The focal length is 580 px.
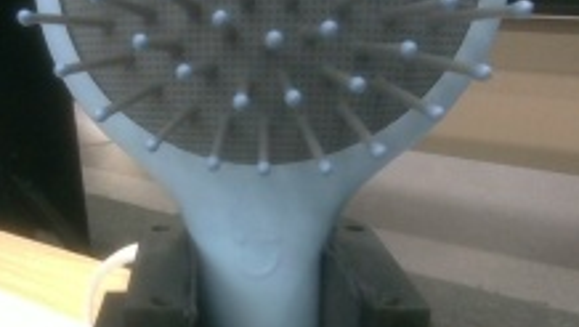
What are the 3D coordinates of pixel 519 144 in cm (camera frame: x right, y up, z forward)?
(58.3, 4.2, 160.8)

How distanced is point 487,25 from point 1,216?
160.4cm

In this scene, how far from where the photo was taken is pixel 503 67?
61.07 inches

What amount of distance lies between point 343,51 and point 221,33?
0.056ft

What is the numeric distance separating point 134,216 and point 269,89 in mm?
2051

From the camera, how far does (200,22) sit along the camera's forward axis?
8.1cm

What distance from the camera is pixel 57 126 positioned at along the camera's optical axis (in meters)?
1.509

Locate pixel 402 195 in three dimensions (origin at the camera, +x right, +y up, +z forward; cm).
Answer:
(40.9, -12.3, 223.7)

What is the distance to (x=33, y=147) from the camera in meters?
1.477

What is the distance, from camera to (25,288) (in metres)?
0.467

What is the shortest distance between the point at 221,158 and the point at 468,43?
0.038 metres

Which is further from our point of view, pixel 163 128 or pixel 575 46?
pixel 575 46

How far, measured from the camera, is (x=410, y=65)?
0.084 m

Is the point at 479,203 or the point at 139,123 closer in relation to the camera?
the point at 139,123

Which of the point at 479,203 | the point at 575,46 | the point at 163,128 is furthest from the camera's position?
the point at 479,203

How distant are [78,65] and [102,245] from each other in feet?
6.292

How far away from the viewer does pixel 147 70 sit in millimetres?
82

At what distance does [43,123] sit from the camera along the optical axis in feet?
4.858

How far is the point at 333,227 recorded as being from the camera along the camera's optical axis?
9.2 centimetres

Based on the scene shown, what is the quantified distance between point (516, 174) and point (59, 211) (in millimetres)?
1751

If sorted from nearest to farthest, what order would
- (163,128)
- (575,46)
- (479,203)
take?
(163,128), (575,46), (479,203)

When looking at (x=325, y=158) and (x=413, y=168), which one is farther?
(x=413, y=168)

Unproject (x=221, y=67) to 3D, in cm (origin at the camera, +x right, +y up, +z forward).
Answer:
(-1.0, 1.3, 8.2)
